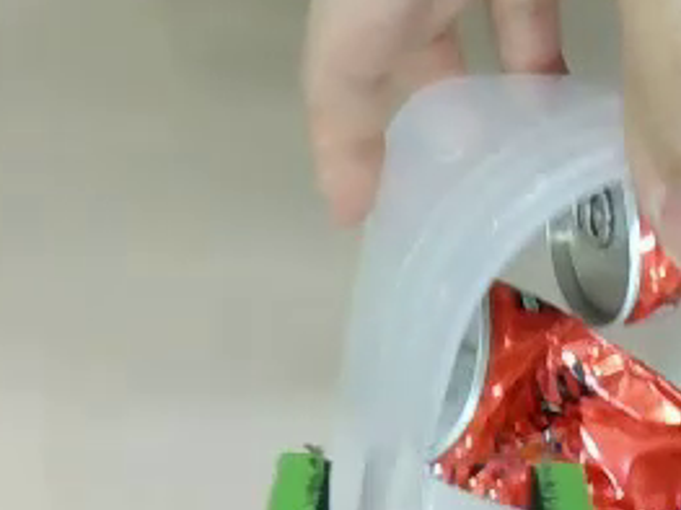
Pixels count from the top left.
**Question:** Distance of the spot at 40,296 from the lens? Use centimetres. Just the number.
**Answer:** 38.6

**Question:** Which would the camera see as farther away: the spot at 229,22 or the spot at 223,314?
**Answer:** spot at 223,314

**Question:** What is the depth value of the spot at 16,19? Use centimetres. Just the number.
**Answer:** 33.5

